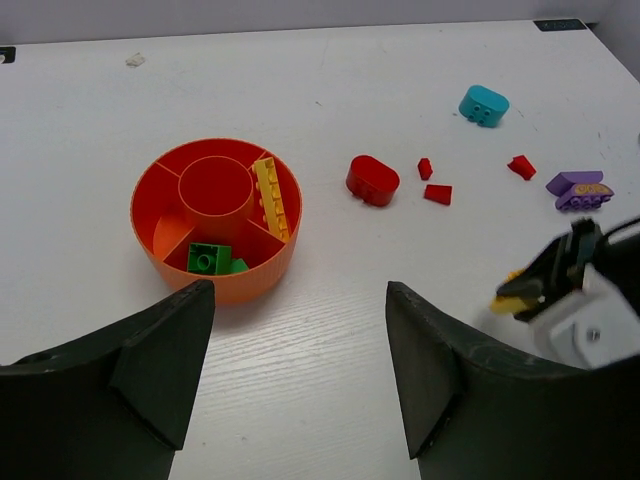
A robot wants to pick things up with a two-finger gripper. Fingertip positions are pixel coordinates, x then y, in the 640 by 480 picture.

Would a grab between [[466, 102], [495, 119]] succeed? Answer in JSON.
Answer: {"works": false, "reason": "too_narrow"}

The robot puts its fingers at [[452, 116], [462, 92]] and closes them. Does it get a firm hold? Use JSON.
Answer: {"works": false, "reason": "slips"}

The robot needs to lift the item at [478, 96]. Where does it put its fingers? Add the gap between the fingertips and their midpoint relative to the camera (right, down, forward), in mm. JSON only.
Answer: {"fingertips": [[458, 95], [504, 126]], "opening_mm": 83, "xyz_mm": [251, -199, 583]}

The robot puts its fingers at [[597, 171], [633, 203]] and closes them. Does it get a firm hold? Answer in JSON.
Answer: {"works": false, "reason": "misses"}

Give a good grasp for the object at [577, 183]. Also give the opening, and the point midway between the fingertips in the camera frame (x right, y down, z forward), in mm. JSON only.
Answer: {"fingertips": [[549, 173], [604, 217]], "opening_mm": 89, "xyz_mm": [357, -66, 526]}

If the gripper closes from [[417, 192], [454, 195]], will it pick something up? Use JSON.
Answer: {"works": true}

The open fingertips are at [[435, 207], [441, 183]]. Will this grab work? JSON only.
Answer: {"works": true}

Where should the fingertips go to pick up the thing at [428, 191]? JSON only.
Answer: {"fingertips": [[434, 205], [439, 183]]}

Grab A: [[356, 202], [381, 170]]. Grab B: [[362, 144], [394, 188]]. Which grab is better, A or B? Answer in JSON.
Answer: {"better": "A", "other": "finger_hits_object"}

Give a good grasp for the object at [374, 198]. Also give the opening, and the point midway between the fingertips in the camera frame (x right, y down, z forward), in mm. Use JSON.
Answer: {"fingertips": [[343, 171], [394, 202]], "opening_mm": 76, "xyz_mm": [70, -71, 488]}

